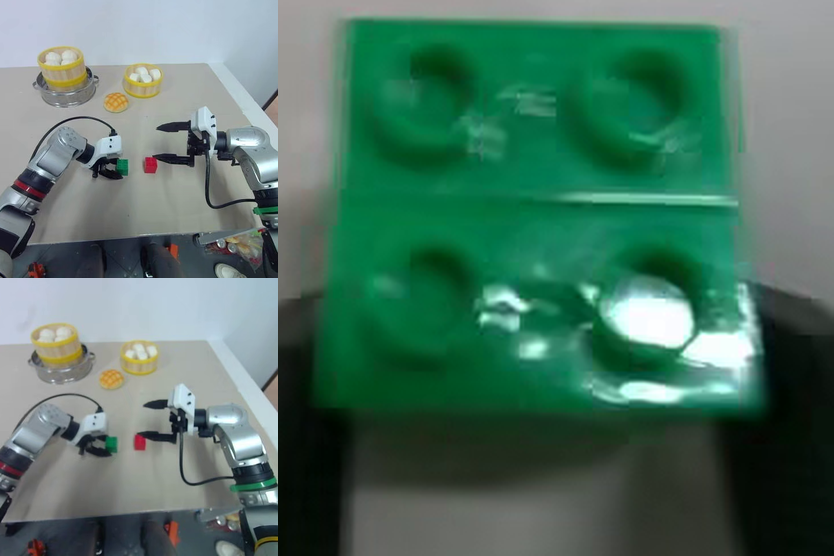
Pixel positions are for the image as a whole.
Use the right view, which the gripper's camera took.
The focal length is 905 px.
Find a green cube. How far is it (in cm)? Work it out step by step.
Position in the image: (536, 219)
Edges: (333, 218), (736, 218)
Apparent size = 736 - 333 = 403 px
Actual size ≈ 3.5 cm
Depth = focal length * actual size / apparent size = 905 * 3.5 / 403 = 7.9 cm
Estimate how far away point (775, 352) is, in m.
0.085
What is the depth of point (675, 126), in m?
0.078
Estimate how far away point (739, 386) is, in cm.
7.4
